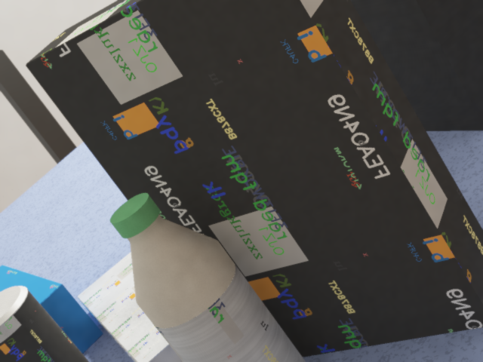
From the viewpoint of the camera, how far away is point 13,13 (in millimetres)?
3613

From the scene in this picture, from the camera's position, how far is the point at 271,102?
0.51 metres

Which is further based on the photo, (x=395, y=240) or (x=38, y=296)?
(x=38, y=296)

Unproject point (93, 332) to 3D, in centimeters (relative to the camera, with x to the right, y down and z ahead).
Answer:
(-15.0, 15.4, 86.4)

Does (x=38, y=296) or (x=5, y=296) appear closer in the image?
(x=5, y=296)

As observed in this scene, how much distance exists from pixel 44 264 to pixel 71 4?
2.73m

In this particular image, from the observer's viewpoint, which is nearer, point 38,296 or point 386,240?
point 386,240

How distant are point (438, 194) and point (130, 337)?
357mm

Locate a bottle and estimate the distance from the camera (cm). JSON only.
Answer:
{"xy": [197, 292], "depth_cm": 53.6}

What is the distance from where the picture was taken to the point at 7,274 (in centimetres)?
97.3

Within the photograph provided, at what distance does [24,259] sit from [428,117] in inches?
26.26

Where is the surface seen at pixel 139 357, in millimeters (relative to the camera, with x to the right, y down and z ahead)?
(-87, 152, 733)

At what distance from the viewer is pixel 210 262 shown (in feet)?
1.78

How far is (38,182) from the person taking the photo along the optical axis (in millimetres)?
1570

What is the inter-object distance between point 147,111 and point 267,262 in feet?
0.44

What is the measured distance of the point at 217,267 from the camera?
0.55m

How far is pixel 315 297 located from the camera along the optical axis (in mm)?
594

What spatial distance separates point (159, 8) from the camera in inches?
19.64
